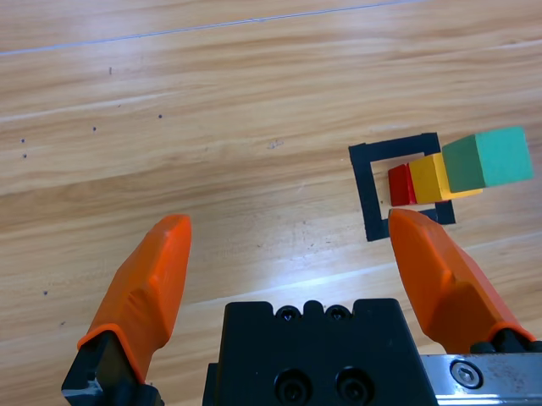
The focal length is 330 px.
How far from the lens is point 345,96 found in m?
0.360

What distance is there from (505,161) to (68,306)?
0.398 metres

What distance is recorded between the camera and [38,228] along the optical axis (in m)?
0.324

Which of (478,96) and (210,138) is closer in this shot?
(210,138)

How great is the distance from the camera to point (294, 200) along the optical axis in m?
0.347

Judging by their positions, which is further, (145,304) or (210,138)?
(210,138)

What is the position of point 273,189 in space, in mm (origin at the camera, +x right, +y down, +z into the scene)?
(3, -17, 346)

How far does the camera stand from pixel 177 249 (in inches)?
4.60

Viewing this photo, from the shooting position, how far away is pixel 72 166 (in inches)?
13.05

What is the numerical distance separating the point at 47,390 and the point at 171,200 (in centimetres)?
21.5

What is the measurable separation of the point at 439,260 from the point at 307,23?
1.123ft

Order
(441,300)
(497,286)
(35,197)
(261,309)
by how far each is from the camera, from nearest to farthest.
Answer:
(261,309) → (441,300) → (35,197) → (497,286)

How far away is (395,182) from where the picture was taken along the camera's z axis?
0.341 metres

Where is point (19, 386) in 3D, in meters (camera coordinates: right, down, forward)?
(-0.237, 0.171, 0.312)

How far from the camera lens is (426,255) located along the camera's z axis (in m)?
0.105

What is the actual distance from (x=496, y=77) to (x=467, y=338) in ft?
1.301

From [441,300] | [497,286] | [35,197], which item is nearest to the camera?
[441,300]

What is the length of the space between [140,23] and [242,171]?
0.629 ft

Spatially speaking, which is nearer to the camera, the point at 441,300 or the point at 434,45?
the point at 441,300

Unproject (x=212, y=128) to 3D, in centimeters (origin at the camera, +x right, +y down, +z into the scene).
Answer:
(-5.9, -8.0, 34.6)

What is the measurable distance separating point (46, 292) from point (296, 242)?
0.821 ft

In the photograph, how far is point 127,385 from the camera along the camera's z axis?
8.1cm

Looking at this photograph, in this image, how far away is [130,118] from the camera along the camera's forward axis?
34.0cm
